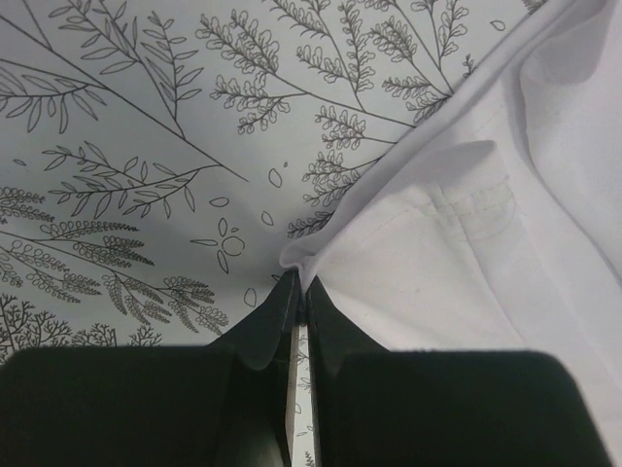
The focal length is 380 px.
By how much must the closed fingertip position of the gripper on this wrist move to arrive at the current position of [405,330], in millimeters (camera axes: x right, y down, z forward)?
(49, 25, 27)

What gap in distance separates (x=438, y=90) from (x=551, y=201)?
0.081 m

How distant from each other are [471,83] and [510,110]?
22 millimetres

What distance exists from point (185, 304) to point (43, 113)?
0.077 m

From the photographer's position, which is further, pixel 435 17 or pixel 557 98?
pixel 557 98

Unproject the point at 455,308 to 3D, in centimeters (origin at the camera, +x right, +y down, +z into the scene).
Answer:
(7.1, 3.3, 17.7)

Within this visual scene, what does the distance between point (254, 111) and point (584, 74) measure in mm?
125

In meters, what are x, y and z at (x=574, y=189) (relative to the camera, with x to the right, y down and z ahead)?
(0.120, -0.021, 0.167)

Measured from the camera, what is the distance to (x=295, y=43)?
114 mm

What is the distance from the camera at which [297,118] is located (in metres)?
0.124

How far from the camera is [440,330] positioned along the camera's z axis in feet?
0.597

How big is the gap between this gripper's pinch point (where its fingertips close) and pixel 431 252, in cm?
5.7

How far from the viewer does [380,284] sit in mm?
162

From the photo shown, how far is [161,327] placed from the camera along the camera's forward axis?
0.146 metres

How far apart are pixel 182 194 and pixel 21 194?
0.047 meters

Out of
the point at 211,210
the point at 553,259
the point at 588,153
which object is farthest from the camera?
the point at 553,259

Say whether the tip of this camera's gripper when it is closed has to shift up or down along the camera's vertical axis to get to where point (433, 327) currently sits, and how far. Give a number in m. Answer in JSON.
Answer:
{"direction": "down", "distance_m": 0.025}

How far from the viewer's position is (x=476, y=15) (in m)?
0.124

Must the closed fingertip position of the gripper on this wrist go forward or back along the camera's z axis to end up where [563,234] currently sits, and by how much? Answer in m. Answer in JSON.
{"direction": "forward", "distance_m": 0.028}

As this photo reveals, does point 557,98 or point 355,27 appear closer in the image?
point 355,27

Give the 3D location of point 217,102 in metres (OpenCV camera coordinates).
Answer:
(-0.026, -0.041, 0.116)

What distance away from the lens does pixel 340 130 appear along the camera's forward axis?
0.425 feet

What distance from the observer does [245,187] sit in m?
0.130

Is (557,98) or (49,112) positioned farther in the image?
(557,98)

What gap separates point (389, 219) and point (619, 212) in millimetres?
120

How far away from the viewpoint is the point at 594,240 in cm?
18.3

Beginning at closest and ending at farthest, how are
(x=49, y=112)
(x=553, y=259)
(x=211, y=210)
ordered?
1. (x=49, y=112)
2. (x=211, y=210)
3. (x=553, y=259)
